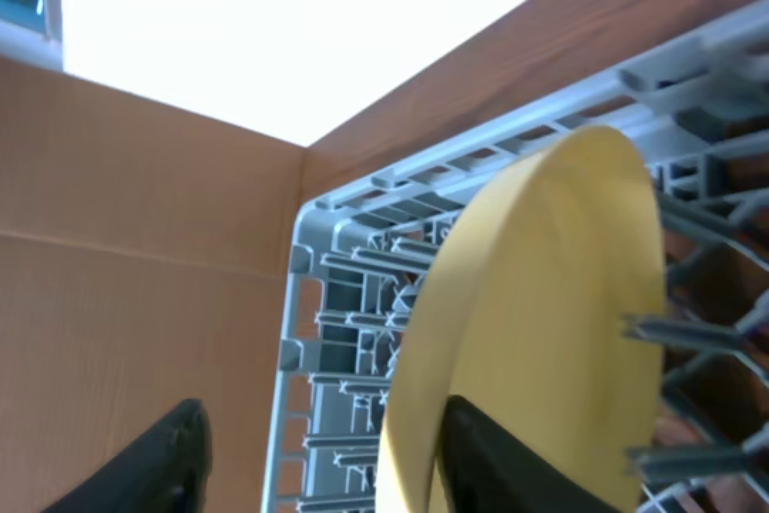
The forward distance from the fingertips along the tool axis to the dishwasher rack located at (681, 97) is 14.2 cm.
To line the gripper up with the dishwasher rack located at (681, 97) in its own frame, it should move 16.1 cm right and 4.7 cm up.
